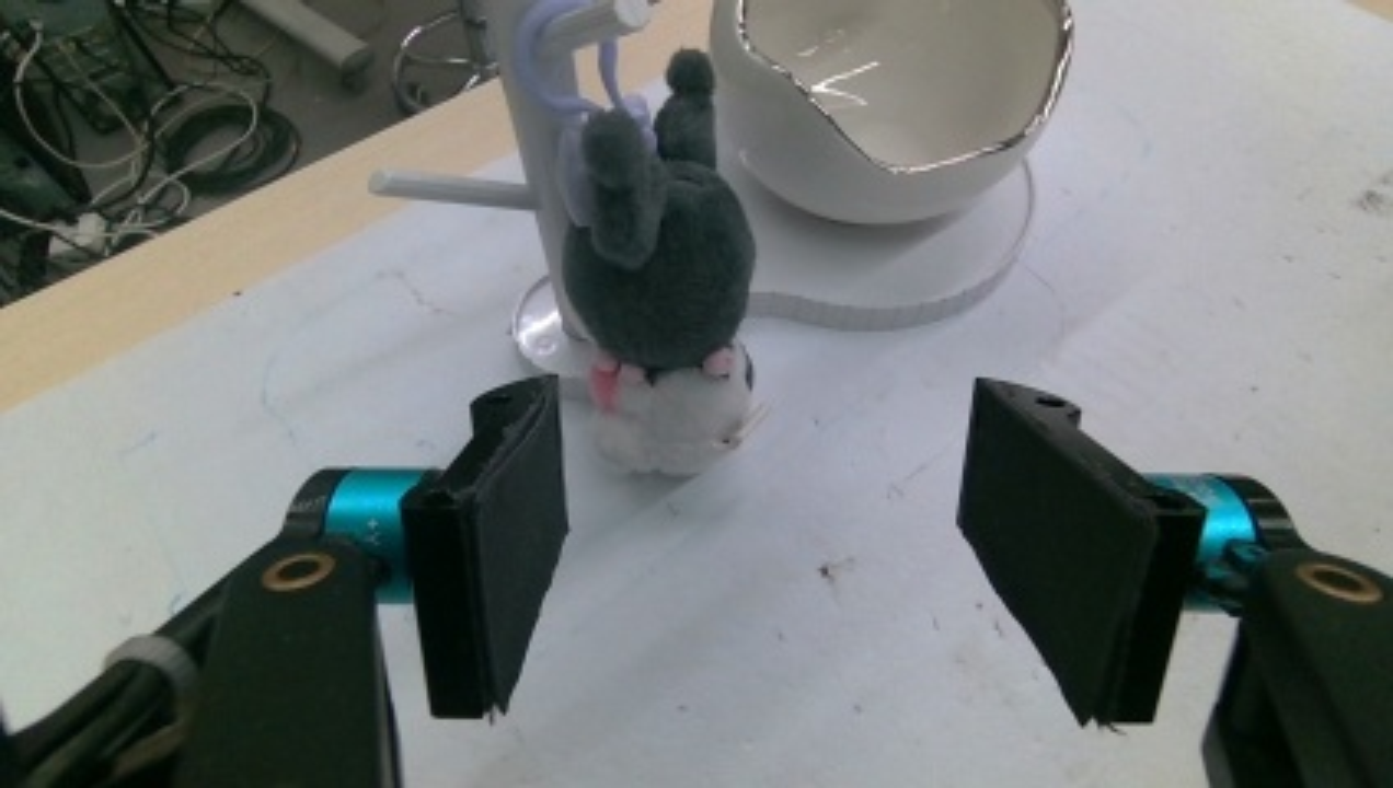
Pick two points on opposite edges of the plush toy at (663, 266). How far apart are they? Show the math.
Actual size ≈ 5.5 cm
Edge pixels: (566, 287), (752, 248)
Size in the image = √((752 − 566)² + (287 − 248)²) = 190 px
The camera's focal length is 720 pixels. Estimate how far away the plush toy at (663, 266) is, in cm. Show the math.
Depth = focal length × actual size / size in the image = 720 × 5.5 / 190 = 20.8 cm
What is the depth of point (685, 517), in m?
0.252
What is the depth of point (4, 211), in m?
1.109
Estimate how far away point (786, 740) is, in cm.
21.6
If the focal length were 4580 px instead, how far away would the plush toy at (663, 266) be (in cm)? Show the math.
Depth = focal length × actual size / size in the image = 4580 × 5.5 / 190 = 132.6 cm
